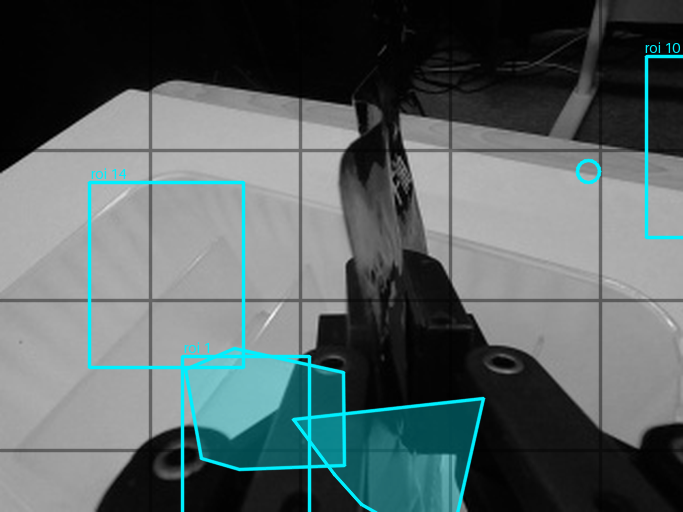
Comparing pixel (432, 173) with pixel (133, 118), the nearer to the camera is pixel (432, 173).
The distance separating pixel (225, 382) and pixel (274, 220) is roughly 7.7 cm.
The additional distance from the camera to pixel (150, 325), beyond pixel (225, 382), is 3.2 cm.
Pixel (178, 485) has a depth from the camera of 5.4 cm.
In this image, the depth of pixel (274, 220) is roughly 21.7 cm.
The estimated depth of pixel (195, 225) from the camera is 24.3 cm.
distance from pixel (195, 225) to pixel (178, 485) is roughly 20.2 cm
